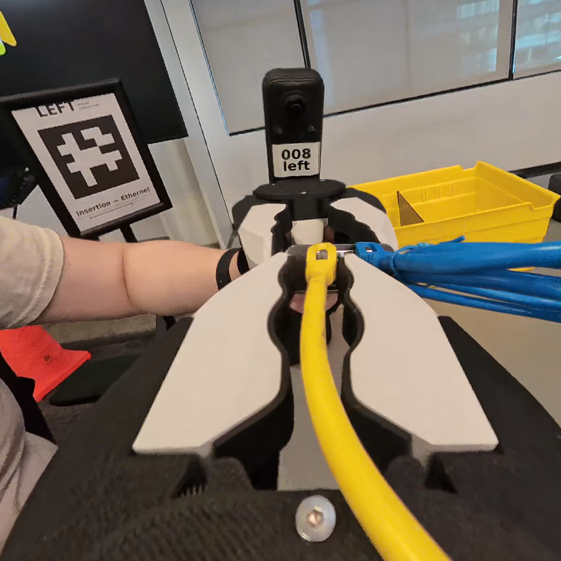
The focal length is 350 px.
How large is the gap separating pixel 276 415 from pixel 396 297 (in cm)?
5.0

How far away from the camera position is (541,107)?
250.4 cm

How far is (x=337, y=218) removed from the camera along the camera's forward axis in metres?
0.230

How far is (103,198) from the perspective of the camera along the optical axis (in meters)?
0.889

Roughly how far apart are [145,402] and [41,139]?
2.984 ft

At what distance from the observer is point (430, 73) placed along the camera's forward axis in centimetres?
253.0

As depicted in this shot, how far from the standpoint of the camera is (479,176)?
54.0 centimetres

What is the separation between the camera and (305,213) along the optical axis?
0.260 meters

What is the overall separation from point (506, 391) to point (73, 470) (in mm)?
84

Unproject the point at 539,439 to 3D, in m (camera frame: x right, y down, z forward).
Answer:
(0.049, 0.030, 0.059)

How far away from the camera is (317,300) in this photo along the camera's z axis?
105 mm

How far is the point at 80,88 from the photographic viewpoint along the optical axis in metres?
0.802

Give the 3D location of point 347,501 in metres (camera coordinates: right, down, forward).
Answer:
(0.011, 0.034, 0.053)

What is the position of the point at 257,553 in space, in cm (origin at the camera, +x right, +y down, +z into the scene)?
(-0.2, 3.7, 4.8)

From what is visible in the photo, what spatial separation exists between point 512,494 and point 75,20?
1.659 m

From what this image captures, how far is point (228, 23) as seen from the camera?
2.493 metres
